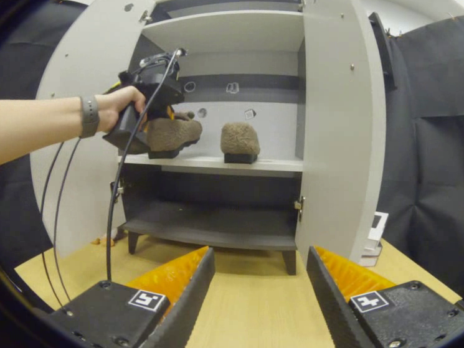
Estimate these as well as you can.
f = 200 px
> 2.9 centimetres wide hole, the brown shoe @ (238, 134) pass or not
no
